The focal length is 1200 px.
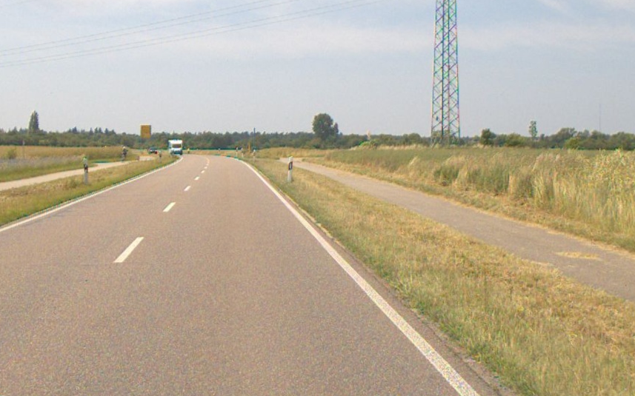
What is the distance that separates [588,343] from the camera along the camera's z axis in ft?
30.7

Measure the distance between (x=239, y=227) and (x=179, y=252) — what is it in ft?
16.2

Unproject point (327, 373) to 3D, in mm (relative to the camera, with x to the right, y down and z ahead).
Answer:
(66, 1117, 8091)

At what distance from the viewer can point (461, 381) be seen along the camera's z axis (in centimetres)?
797

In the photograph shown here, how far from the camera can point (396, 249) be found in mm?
16514

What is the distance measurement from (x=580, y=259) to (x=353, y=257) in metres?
5.22

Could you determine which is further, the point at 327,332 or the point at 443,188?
the point at 443,188

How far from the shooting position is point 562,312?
11.6m

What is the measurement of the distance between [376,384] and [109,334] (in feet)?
8.84

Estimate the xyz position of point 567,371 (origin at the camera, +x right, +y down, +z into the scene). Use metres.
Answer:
(1.60, 1.06, 7.83)

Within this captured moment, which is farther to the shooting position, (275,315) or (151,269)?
(151,269)

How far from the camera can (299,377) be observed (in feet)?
26.4

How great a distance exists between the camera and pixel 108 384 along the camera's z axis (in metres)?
7.67

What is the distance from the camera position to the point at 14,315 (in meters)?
10.8

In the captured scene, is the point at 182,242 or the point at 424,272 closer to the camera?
the point at 424,272

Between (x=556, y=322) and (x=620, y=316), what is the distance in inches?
83.3

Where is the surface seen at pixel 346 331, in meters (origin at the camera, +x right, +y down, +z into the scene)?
(0.23, 1.05, 10.02)

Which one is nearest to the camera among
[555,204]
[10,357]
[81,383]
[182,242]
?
[81,383]

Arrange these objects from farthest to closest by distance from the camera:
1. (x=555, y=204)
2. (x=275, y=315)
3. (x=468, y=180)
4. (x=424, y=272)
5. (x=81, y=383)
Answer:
(x=468, y=180)
(x=555, y=204)
(x=424, y=272)
(x=275, y=315)
(x=81, y=383)

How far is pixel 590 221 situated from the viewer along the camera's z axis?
26832mm

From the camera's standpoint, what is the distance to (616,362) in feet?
27.2

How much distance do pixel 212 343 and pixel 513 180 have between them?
90.0 ft

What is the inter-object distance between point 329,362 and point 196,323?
2115mm
